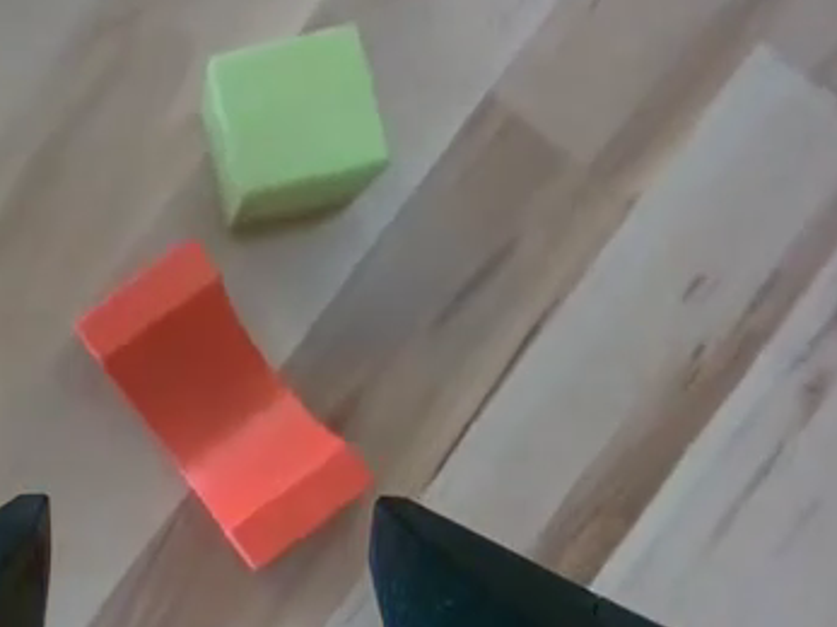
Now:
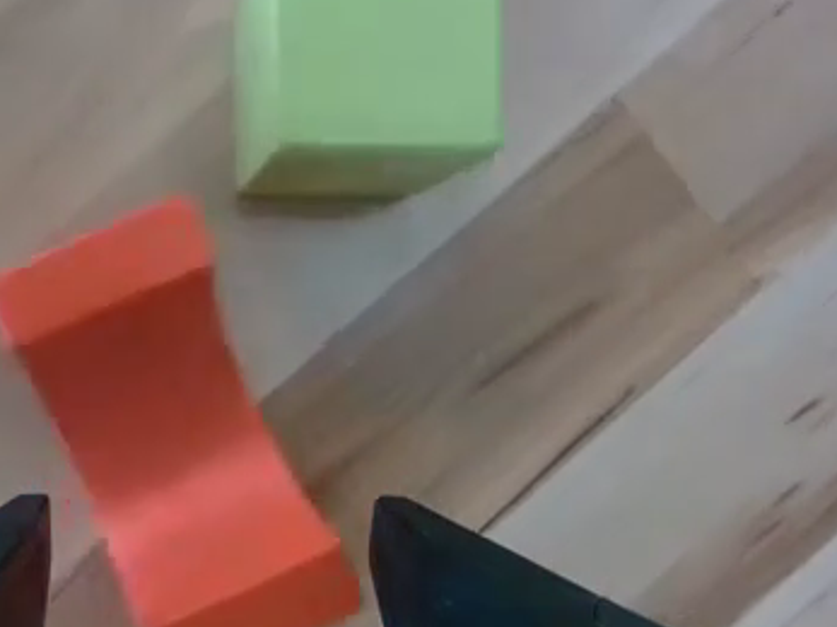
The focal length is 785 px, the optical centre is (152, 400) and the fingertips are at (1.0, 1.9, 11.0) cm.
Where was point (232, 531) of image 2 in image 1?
[275, 457]
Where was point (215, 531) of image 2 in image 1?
[263, 460]
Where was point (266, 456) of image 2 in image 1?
[290, 405]
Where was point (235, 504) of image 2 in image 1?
[272, 441]
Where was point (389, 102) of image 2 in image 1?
[310, 147]
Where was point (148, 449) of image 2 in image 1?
[206, 414]
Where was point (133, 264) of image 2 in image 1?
[168, 289]
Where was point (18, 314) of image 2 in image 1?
[100, 339]
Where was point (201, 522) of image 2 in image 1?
[252, 456]
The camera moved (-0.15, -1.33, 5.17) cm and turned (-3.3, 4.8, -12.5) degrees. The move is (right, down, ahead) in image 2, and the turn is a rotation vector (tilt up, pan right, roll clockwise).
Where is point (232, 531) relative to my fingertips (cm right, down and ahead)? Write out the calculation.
In image 1: (275, 457)
Lens distortion: small
With the camera's turn undone = (275, 457) rotated by (3.3, -4.8, 12.5) degrees = (198, 430)
Disparity in y = 430 − 531 = -101 px
Pixels from centre = 430 − 400 = 30 px
Depth = (focal length × move down − pixels from centre × move ahead) / disparity = (785 × (-1.33) − 30 × 5.17) / (-101) = (-1044.05 − 155.1) / (-101) = -1199.15 / (-101) = 11.9 cm
Right of the camera = (x − centre x) × depth / focal length = (232 − 152) × 11.9 / 785 = 1.2 cm
Down from the camera = (y − centre y) × depth / focal length = (531 − 400) × 11.9 / 785 = 2.0 cm
Offset = (right, down, depth) − fingertips = (1.2, 2.0, 11.9) − (1.0, 1.9, 11.0) = (0.2, 0.1, 0.9) cm
If I closed now, would that point be between the fingertips? maybe
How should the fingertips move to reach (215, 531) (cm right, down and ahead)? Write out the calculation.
In image 1: (263, 460)
Lens distortion: small
With the camera's turn undone = (263, 460) rotated by (3.3, -4.8, 12.5) degrees = (186, 430)
Disparity in y = 430 − 531 = -101 px
Pixels from centre = 430 − 400 = 30 px
Depth = (focal length × move down − pixels from centre × move ahead) / disparity = (785 × (-1.33) − 30 × 5.17) / (-101) = (-1044.05 − 155.1) / (-101) = -1199.15 / (-101) = 11.9 cm
Right of the camera = (x − centre x) × depth / focal length = (215 − 152) × 11.9 / 785 = 1.0 cm
Down from the camera = (y − centre y) × depth / focal length = (531 − 400) × 11.9 / 785 = 2.0 cm
Offset = (right, down, depth) − fingertips = (1.0, 2.0, 11.9) − (1.0, 1.9, 11.0) = (0.0, 0.1, 0.9) cm
If I closed now, would that point be between the fingertips? maybe
